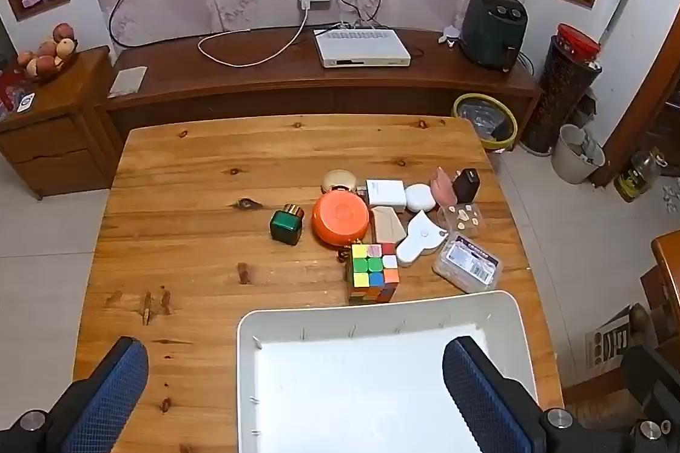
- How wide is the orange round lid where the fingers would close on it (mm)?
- about 75 millimeters
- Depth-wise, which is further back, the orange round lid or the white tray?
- the orange round lid
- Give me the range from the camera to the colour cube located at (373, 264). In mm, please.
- about 425 millimeters
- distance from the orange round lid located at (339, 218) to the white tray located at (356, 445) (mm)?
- about 279 millimeters
